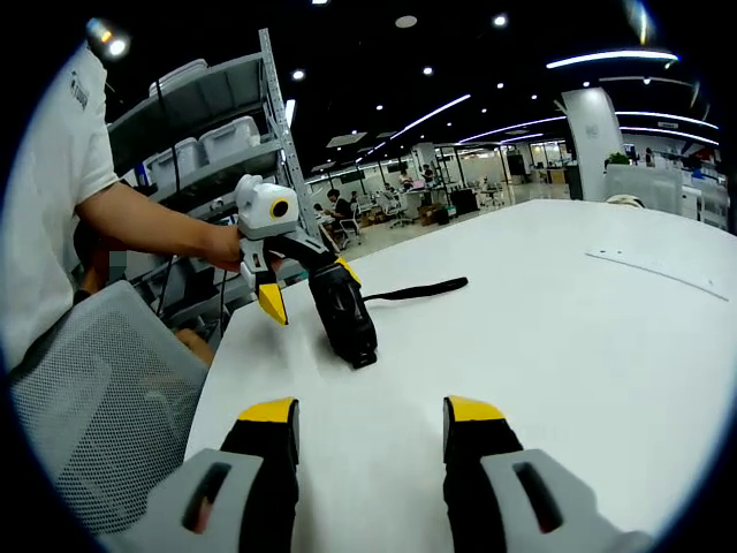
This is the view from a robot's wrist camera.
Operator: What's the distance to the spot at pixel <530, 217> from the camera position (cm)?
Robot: 56.7 cm
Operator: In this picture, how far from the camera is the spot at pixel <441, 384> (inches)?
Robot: 6.7 in
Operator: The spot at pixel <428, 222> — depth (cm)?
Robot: 440.1 cm
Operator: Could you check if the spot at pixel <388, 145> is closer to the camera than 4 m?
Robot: no
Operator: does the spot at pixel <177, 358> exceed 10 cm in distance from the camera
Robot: yes
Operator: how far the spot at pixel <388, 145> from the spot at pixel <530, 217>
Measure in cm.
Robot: 558.9 cm
